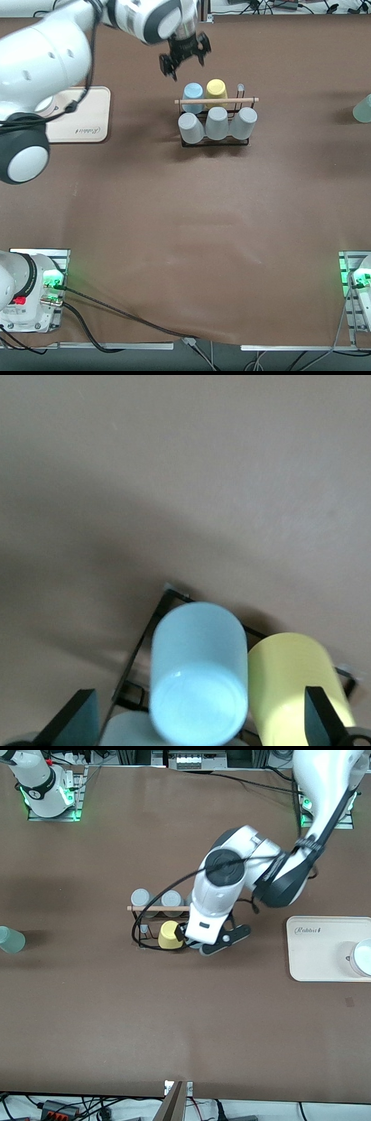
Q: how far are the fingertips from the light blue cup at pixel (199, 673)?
about 5.1 cm

